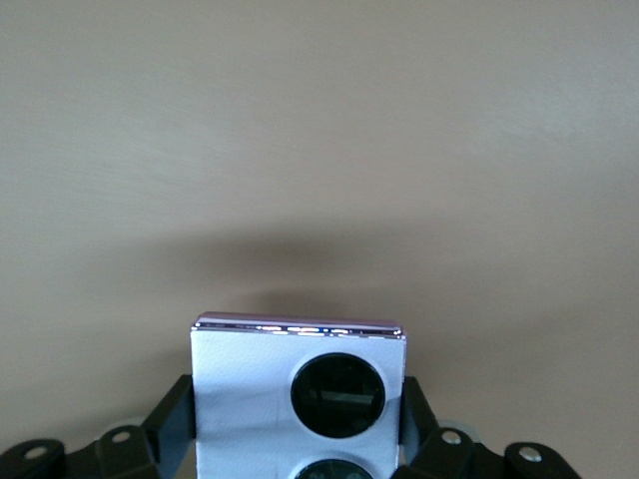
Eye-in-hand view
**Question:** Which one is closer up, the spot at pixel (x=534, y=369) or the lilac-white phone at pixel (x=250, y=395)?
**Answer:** The nearer one is the lilac-white phone at pixel (x=250, y=395).

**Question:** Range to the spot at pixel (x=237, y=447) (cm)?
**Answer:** Its depth is about 13.1 centimetres.

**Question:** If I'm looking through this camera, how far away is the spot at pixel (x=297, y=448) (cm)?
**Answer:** 13.0 centimetres or so.

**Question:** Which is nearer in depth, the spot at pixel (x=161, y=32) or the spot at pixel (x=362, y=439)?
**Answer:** The spot at pixel (x=362, y=439) is the nearer one.

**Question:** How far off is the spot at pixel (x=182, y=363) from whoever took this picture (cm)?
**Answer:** Approximately 21.6 centimetres.

